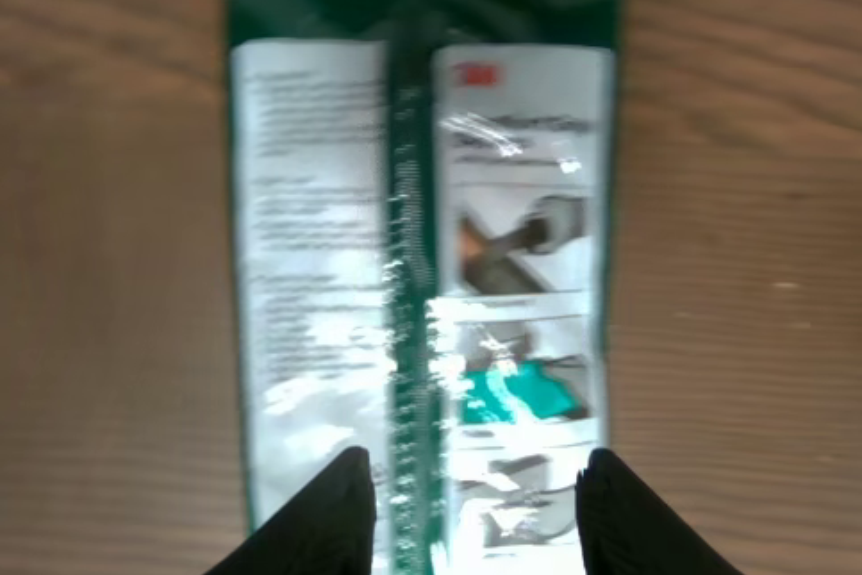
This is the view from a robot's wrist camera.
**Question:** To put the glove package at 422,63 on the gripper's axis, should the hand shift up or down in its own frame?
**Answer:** up

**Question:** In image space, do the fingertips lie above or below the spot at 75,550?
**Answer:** above

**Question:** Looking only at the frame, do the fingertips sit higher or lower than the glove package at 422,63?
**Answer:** lower

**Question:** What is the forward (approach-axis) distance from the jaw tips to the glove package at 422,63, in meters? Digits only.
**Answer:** 0.135

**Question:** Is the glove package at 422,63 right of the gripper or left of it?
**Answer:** left

